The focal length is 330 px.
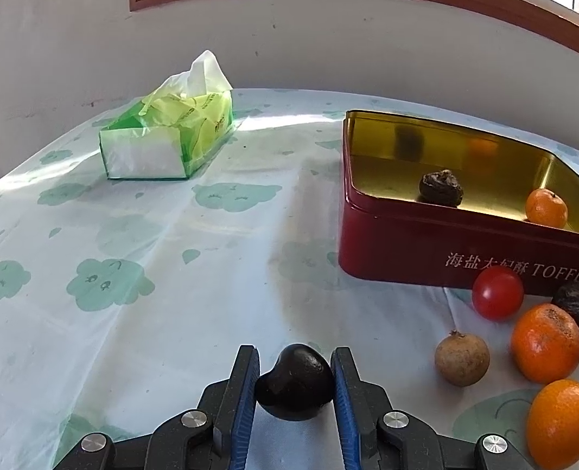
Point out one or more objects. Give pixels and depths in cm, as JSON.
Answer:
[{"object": "round table", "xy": [20, 362], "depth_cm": 12.7}, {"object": "green tissue pack", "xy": [167, 140], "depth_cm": 26.6}]

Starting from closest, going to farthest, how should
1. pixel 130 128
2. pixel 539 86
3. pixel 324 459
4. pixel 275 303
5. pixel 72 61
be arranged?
pixel 324 459 < pixel 275 303 < pixel 130 128 < pixel 539 86 < pixel 72 61

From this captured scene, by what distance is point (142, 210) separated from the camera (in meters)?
0.245

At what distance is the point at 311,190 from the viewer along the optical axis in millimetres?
264

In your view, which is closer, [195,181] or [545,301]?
[545,301]

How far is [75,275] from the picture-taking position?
184mm

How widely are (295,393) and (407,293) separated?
101 mm

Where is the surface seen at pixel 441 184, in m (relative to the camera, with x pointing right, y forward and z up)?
(0.119, 0.242, 0.042)

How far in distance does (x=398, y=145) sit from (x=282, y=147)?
0.117 meters

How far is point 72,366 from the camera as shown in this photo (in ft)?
0.428

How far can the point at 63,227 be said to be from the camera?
22.9 cm

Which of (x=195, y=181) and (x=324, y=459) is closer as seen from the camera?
(x=324, y=459)

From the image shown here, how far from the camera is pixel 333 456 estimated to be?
0.338 ft

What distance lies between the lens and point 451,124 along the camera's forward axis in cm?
28.9

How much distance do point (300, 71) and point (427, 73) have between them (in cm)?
27.1

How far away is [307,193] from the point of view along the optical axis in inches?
10.25

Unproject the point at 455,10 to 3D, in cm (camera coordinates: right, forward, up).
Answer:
(33.0, 50.6, 46.9)

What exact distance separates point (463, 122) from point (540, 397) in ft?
1.642
